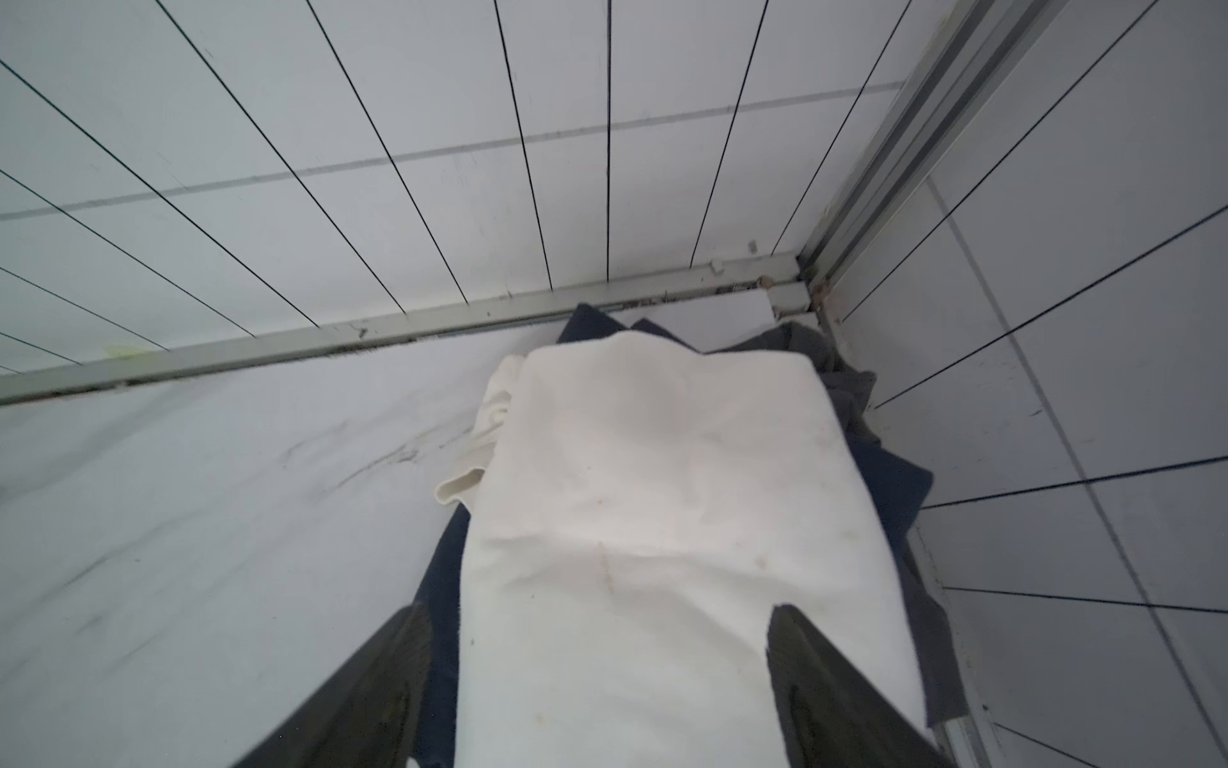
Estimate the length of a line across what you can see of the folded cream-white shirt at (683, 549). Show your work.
True size ≈ 18.7 cm
Edge pixels: (464, 549), (889, 549)
Size in pixels = 889 - 464 = 425 px
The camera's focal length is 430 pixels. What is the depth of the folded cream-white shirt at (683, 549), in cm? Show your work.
Distance from the camera = focal length × true size / size in pixels = 430 × 18.7 / 425 = 18.9 cm
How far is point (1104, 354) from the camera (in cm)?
20.5
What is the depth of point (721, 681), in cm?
17.5
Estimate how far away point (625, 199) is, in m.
0.305
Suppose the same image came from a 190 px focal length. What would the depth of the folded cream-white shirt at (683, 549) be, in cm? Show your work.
Distance from the camera = focal length × true size / size in pixels = 190 × 18.7 / 425 = 8.4 cm
